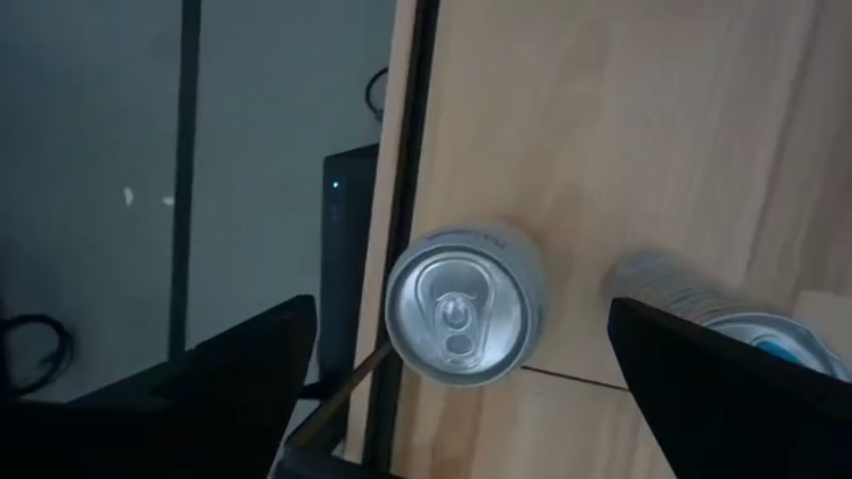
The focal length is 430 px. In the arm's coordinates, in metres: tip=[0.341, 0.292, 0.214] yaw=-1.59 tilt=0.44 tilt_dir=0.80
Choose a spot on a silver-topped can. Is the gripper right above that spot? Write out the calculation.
Silver-topped can: at (465, 309)
Spot straight below the gripper: (503, 288)
Offset right in the image ≈ -0.014 m
Offset up in the image ≈ -0.008 m
Image right, in the arm's axes = (cos(yaw), sin(yaw)) = (cos(-1.59), sin(-1.59)) = (-0.019, -1.000)
Image up, in the arm's axes = (-sin(yaw), cos(yaw)) = (1.000, -0.019)
Move = offset right · image right + offset up · image up = -0.014 · (-0.019, -1.000) + (-0.008) · (1.000, -0.019) = (-0.008, 0.014) m
Target = tip + move = (0.341, 0.292) + (-0.008, 0.014) = (0.333, 0.306) m
Distance to move = √((-0.008)² + 0.014²) = 0.016 m
Lined up (within 0.02 m)? 0.016 < 0.02, so yes
